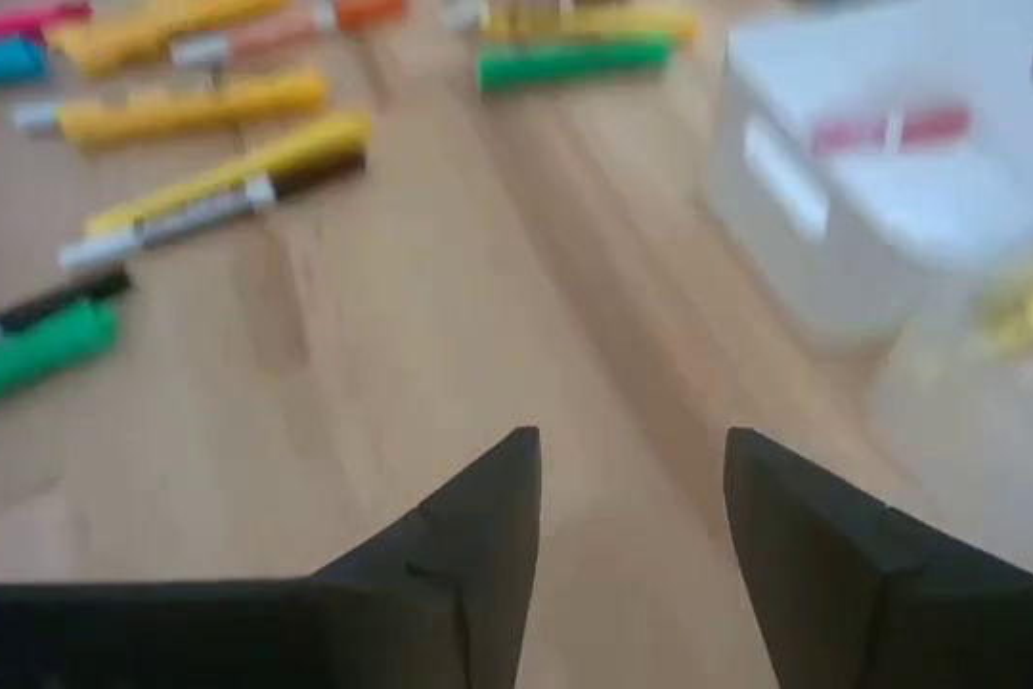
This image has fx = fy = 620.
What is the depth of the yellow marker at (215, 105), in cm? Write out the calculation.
Actual span: about 14.2 cm
Edge pixels: (28, 130), (326, 91)
Span in the image = sqrt((326 - 28)^2 + (130 - 91)^2) = 301 px
Distance = focal length * actual span / span in the image = 620 * 14.2 / 301 = 29.2 cm
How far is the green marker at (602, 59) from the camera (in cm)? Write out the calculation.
Actual span: about 11.9 cm
Edge pixels: (476, 70), (671, 54)
Span in the image = sqrt((671 - 476)^2 + (70 - 54)^2) = 196 px
Distance = focal length * actual span / span in the image = 620 * 11.9 / 196 = 37.6 cm
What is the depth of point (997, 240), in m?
0.22
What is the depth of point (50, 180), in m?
0.29
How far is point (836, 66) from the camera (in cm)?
31.2
